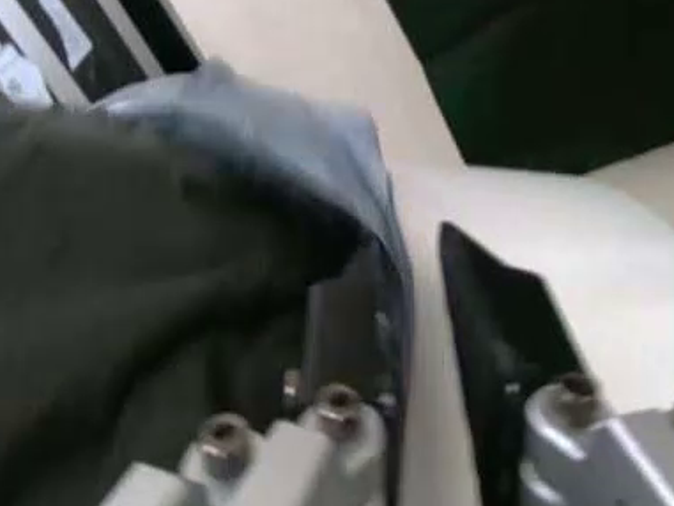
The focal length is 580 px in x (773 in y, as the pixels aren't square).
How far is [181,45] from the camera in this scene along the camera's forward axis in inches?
47.88

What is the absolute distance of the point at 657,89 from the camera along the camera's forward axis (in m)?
0.362

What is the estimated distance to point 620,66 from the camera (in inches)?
14.42

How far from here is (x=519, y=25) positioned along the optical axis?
1.238ft

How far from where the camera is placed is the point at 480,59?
39.9 centimetres

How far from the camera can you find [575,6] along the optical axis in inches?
14.08

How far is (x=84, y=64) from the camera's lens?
3.609 ft

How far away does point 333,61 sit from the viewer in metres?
0.594
